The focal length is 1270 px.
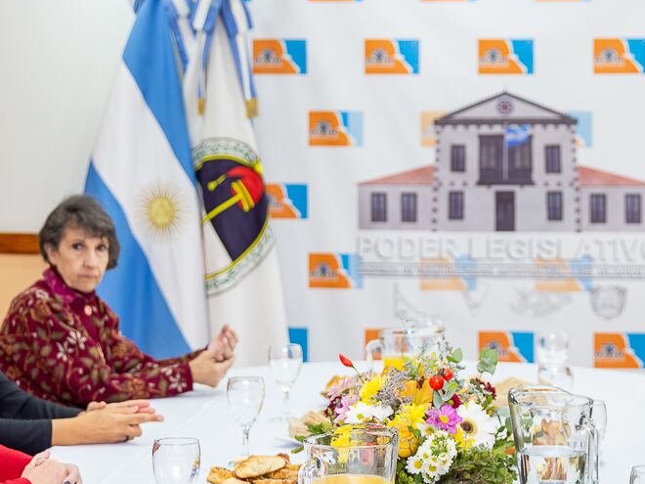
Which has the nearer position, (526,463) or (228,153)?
(526,463)

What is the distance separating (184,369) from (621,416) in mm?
1041

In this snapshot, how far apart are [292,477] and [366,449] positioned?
1.47 ft

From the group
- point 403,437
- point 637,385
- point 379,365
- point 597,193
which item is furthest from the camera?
point 597,193

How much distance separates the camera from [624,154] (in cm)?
480

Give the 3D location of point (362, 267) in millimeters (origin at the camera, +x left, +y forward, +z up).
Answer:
(-157, 4998, -101)

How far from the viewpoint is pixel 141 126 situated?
4.94 metres

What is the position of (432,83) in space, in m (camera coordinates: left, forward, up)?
(-0.43, 4.91, 0.61)

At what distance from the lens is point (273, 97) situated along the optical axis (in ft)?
16.4

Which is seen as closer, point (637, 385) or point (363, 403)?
point (363, 403)

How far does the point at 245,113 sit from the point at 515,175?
3.50ft

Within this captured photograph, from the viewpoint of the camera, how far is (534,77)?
485 cm

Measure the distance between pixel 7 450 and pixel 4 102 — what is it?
125 inches

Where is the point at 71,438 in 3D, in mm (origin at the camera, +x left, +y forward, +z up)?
(481, 2465, -379)

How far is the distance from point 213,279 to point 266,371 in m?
1.33

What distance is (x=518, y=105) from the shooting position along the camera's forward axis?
4.86 m

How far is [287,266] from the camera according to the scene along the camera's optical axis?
5038 millimetres

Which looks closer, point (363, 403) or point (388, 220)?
point (363, 403)

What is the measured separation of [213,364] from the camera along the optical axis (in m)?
3.10

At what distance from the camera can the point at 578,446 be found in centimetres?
191

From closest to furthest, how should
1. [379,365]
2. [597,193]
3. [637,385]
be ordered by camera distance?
[379,365]
[637,385]
[597,193]

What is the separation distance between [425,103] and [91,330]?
6.92 feet

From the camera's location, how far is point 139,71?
492 cm
